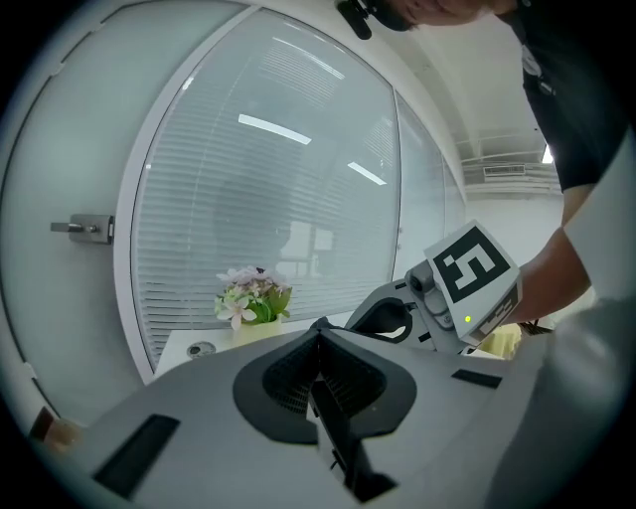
Pixel (298, 285) is at a depth of twenty inches.
From the lens, pixel (319, 141) is about nineteen inches away.
The depth of pixel (246, 127) is thirteen inches.
